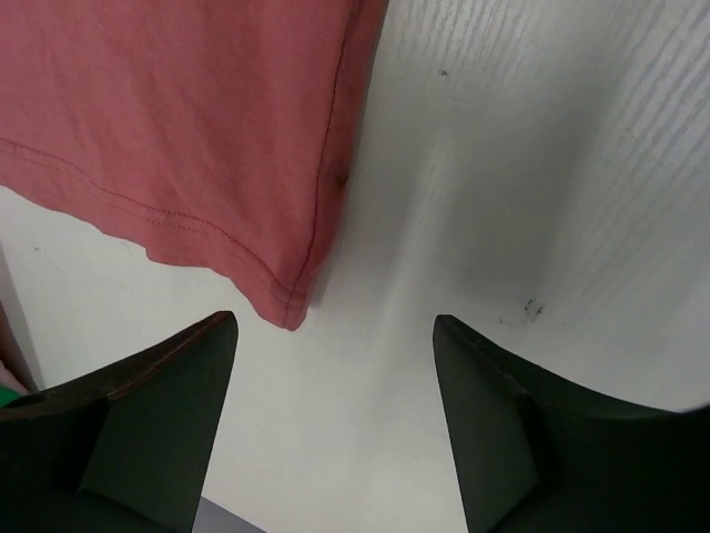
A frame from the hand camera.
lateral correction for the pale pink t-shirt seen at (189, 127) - left
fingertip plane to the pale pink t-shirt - 0.062 m
